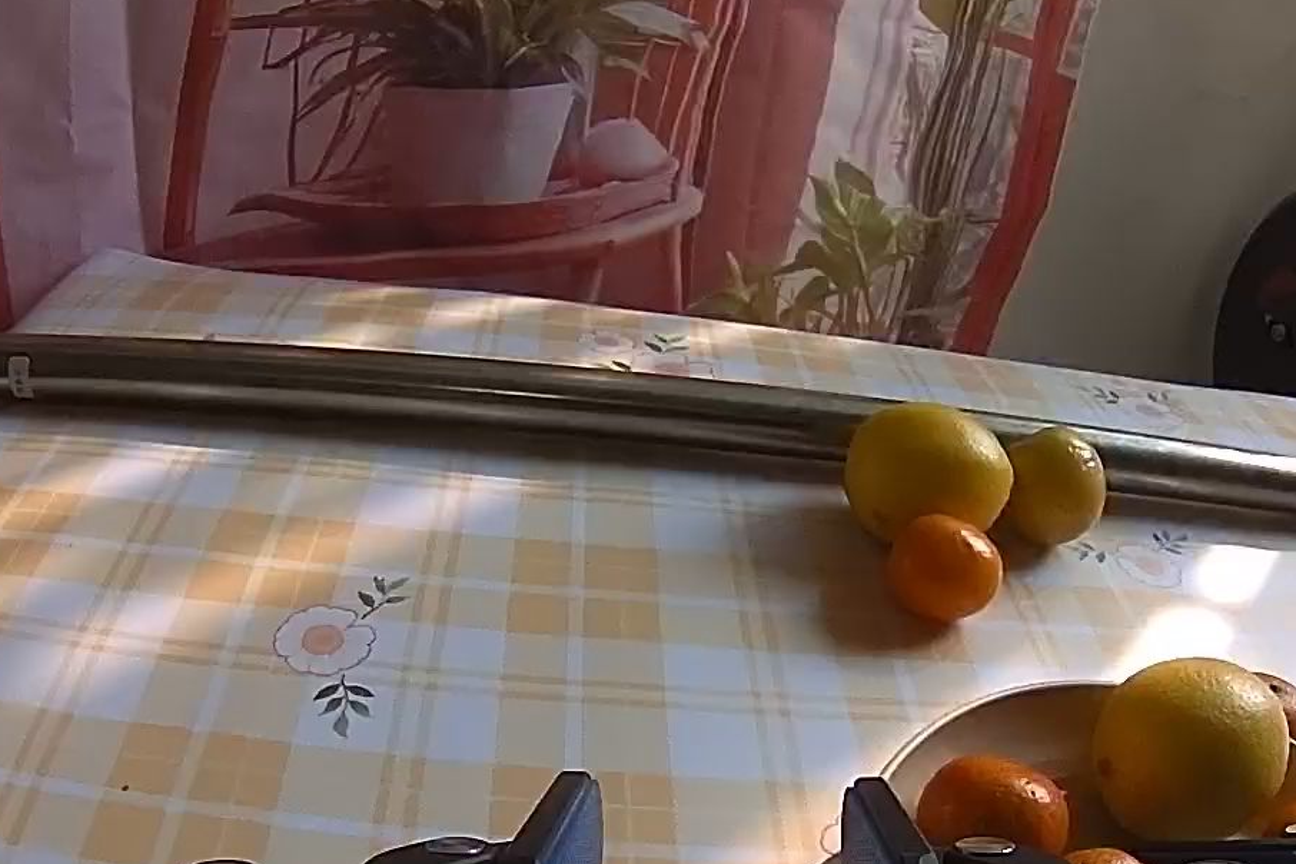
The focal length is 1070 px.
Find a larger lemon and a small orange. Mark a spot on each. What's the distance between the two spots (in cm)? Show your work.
Larger lemon: at (914, 459), depth ~ 37.5 cm
Small orange: at (946, 568), depth ~ 35.3 cm
Gap across the image ~ 3.9 cm
Depth gap = 37.5 - 35.3 = 2.2 cm
Total distance = sqrt(gap across the image**2 + depth gap**2) = sqrt(3.9**2 + 2.2**2) = 4.5 cm
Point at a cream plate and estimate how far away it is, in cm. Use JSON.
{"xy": [1040, 724], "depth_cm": 30.4}
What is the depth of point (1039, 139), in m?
1.049
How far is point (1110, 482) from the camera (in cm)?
45.4
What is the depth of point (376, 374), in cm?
39.7
